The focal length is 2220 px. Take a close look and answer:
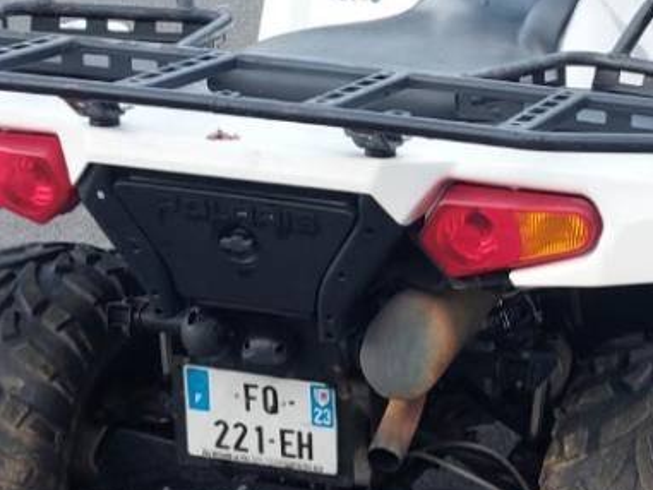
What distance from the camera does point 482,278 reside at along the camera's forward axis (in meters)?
3.31

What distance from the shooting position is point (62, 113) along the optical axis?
11.1 feet

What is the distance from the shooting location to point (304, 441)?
142 inches

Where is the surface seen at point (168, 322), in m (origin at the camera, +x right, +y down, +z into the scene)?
(-0.25, 0.13, 3.62)

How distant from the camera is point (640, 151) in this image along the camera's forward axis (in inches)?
118

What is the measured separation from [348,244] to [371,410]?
0.46m

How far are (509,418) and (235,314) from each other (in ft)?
1.91

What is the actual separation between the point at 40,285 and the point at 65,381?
0.61 ft

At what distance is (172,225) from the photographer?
133 inches

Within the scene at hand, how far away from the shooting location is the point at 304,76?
11.2ft

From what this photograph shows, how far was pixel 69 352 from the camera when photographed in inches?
151

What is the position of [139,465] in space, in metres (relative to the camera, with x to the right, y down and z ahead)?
(-0.33, 0.39, 3.96)

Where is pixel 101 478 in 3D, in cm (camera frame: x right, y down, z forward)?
(-39, 41, 396)

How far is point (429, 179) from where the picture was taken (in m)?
3.18

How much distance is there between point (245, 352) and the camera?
358 cm
